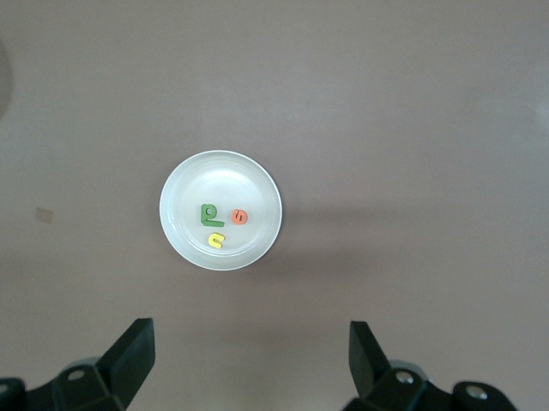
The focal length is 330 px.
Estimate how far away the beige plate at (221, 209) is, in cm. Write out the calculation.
Actual size: about 20.0 cm
Edges: (159, 210), (282, 210)
Size in the image = 282 - 159 = 123 px
Distance = focal length * actual size / size in the image = 330 * 20.0 / 123 = 53.7 cm
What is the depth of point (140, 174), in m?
0.556
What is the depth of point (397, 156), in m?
0.544
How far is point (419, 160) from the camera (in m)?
0.545
